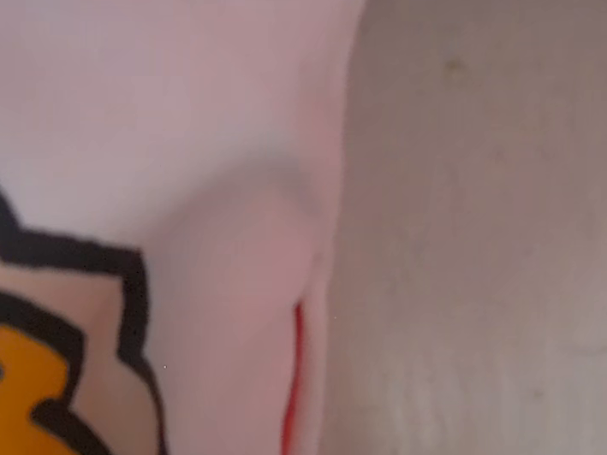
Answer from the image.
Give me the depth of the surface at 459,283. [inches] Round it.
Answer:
Around 3in.
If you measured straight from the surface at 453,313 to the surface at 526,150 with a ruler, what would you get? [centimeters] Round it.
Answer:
Around 2cm.
